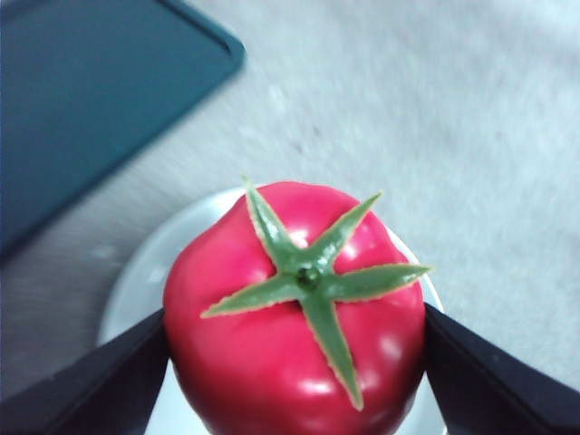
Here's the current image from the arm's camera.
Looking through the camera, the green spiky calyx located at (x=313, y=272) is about 11.3 cm away.
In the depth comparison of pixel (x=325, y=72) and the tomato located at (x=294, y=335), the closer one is the tomato located at (x=294, y=335).
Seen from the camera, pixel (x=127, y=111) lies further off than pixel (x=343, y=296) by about 17.2 cm.
